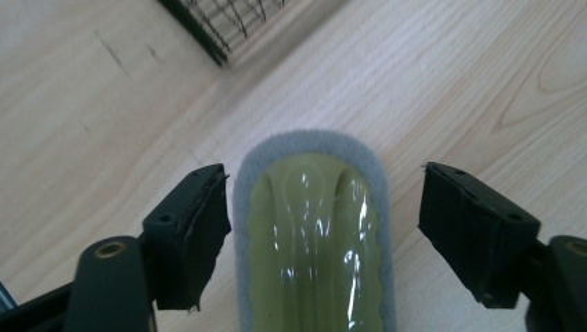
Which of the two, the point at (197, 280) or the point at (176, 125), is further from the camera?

Of the point at (197, 280) and the point at (176, 125), the more distant from the viewpoint is the point at (176, 125).

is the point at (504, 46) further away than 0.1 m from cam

yes

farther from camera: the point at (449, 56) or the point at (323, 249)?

Seen from the camera, of the point at (449, 56) and the point at (323, 249) the further one is the point at (449, 56).

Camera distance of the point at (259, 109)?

The point at (259, 109) sits 0.178 m from the camera.

